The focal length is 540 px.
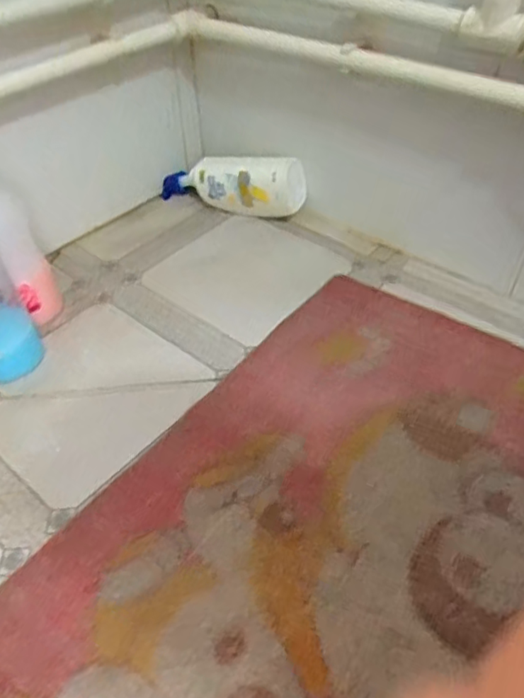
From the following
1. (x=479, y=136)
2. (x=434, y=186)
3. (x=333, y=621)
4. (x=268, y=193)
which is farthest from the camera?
(x=268, y=193)

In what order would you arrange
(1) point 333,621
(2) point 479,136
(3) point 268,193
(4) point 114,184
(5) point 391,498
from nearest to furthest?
1. (1) point 333,621
2. (5) point 391,498
3. (2) point 479,136
4. (3) point 268,193
5. (4) point 114,184

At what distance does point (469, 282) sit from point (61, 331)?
23.61 inches

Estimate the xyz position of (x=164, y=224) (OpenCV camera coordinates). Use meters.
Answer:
(-0.173, -0.220, 0.962)

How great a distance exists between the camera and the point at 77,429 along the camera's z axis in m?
0.641

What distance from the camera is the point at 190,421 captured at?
0.647m

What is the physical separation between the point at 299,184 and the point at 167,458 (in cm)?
52.8

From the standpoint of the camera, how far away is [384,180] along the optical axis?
823 millimetres

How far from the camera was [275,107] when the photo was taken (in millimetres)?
846

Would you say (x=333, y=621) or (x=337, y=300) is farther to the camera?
(x=337, y=300)

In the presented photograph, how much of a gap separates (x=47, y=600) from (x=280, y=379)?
348mm

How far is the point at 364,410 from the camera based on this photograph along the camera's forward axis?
25.38 inches

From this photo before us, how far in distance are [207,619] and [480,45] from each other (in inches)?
25.85

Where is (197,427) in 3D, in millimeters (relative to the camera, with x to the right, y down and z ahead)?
(-75, 93, 639)

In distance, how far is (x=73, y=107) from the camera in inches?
38.16

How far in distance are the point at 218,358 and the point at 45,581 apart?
1.055 feet

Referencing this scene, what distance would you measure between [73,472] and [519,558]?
46.2 cm

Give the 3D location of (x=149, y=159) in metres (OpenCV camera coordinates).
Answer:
(-0.218, -0.368, 1.055)

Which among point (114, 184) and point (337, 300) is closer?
point (337, 300)

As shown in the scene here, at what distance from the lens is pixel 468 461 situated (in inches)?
23.48

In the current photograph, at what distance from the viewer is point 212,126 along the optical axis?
986mm

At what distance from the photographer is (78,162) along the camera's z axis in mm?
1032

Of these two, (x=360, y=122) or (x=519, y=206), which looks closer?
(x=519, y=206)
